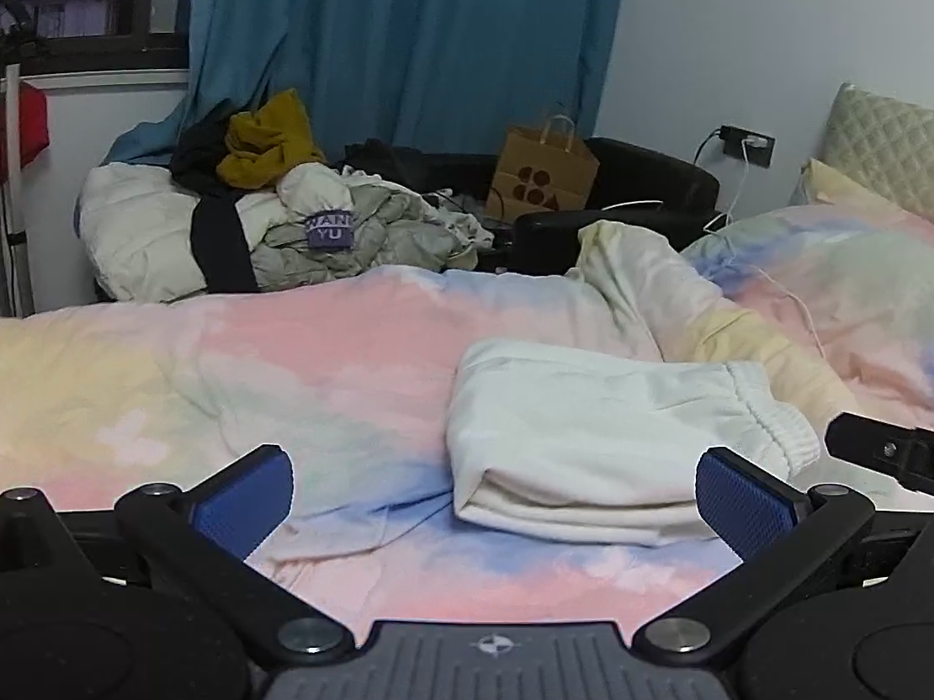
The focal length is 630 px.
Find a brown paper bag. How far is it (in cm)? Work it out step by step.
Location: (548, 169)
Endpoints: (494, 175), (594, 157)
Size in pixels = √((594 − 494)² + (175 − 157)²) = 102 px
Physical size ≈ 32.9 cm
Distance from the camera = focal length × physical size ÷ size in pixels = 630 × 32.9 ÷ 102 = 203.2 cm
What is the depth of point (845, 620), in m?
0.06
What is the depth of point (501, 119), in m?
2.20
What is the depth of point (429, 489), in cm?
58.2
